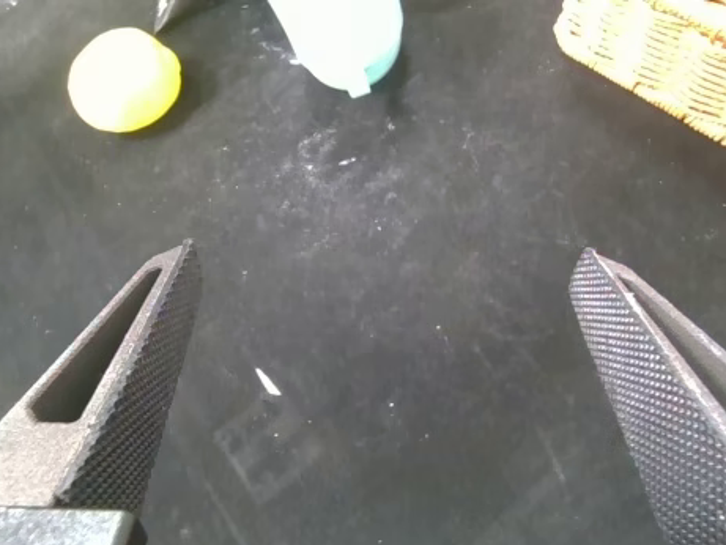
Do you think the lemon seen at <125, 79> is narrow enough for the gripper fingers if they open to 170 mm? Write 1 for yes and 0 for no.
1
With the gripper camera fixed, should the lemon be shifted right or left to centre it horizontally?
right
Where the light blue cup seen at <342, 32> currently is, that's where the lemon seen at <125, 79> should go; what's the move in the camera's left/right, up/down and forward/back directions? In mm, please.
right by 156 mm, up by 3 mm, back by 60 mm
